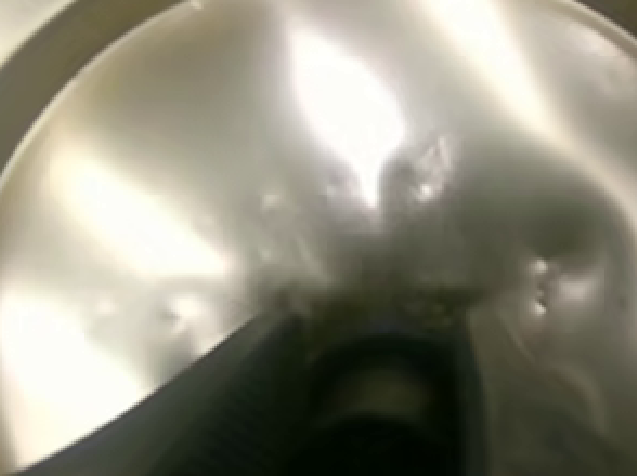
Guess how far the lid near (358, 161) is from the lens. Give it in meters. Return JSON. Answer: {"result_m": 0.137}
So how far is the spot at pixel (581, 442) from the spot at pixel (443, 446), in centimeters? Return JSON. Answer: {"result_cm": 3.4}
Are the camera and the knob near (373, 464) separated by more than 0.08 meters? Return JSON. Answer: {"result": true}
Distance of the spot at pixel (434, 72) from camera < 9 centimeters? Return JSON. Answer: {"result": false}
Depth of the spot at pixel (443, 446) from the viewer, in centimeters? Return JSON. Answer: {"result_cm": 11.3}
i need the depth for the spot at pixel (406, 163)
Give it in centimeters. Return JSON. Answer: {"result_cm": 13.6}
